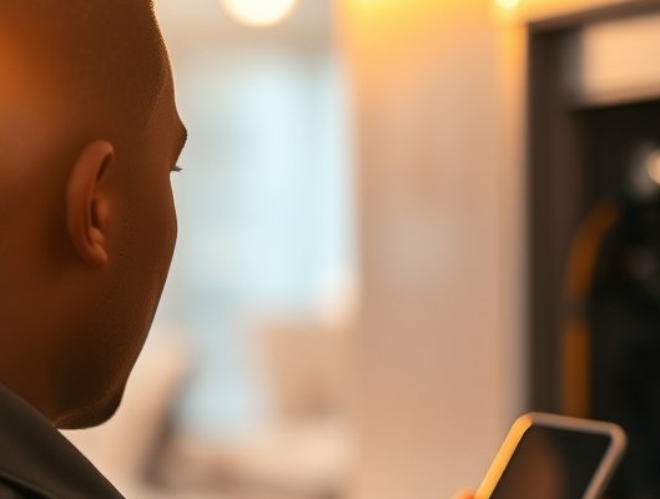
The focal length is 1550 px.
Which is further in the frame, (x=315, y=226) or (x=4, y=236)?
(x=315, y=226)

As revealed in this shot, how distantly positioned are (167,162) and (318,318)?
6613mm

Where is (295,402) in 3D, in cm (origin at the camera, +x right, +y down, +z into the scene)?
(-17, 73, 741)

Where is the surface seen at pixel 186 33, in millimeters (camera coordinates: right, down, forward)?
(-725, -1091, 7841)

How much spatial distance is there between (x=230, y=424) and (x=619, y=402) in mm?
6102

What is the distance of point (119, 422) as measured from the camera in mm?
6499

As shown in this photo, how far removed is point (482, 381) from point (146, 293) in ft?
3.88

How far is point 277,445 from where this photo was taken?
6.85 meters

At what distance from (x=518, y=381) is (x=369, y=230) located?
0.56 m

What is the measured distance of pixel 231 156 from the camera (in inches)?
313

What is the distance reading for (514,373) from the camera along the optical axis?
2031mm

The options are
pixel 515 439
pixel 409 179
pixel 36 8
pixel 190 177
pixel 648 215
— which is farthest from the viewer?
pixel 190 177

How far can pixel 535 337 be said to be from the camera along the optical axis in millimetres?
2027

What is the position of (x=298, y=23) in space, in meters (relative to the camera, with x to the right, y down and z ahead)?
(-0.16, -1.17, 8.09)

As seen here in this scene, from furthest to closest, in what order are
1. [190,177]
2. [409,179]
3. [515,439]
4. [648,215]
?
[190,177] > [409,179] > [648,215] > [515,439]

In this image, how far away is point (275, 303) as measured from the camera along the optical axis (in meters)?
8.12

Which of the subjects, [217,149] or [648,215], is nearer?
[648,215]

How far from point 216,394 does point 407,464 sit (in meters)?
5.72

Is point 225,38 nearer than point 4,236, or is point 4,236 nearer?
point 4,236

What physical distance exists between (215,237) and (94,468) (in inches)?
272

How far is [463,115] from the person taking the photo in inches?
87.6

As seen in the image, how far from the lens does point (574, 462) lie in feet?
5.01

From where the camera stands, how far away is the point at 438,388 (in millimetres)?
2272
